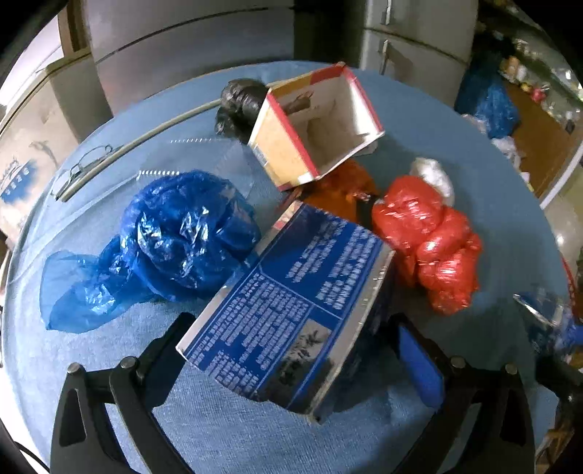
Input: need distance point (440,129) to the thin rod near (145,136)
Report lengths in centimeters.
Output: Around 44.3 cm.
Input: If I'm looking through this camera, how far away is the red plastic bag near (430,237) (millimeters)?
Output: 98 mm from the camera.
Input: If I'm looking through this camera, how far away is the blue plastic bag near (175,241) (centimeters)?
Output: The camera is 8.7 cm from the blue plastic bag near (175,241).
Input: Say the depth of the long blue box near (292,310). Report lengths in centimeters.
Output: The long blue box near (292,310) sits about 8.4 cm away.
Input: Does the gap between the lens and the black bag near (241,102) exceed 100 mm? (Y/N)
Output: Y
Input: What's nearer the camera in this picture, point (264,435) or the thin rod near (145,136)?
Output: Point (264,435) is in front.
